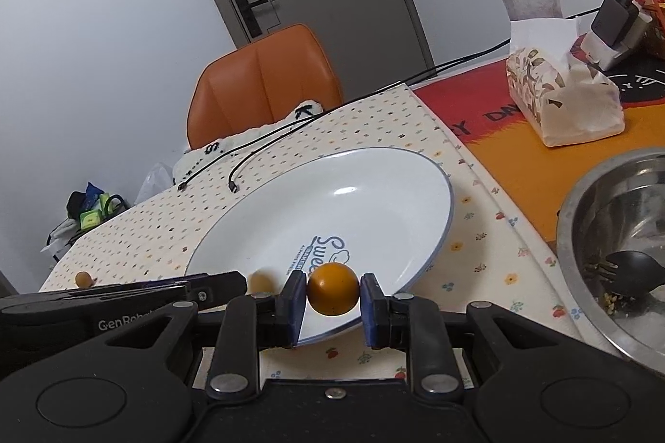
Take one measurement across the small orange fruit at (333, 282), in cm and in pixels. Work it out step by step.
Physical span ~ 2.0 cm
Endpoints: (333, 262), (333, 315)
Span in the image = 315 - 262 = 53 px
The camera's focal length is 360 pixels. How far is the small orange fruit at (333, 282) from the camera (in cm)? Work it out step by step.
Distance = focal length * physical span / span in the image = 360 * 2.0 / 53 = 13.6 cm
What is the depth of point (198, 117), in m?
0.945
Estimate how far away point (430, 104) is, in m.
0.462
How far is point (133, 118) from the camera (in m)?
1.678
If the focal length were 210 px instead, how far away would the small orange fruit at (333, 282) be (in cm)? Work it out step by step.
Distance = focal length * physical span / span in the image = 210 * 2.0 / 53 = 7.9 cm
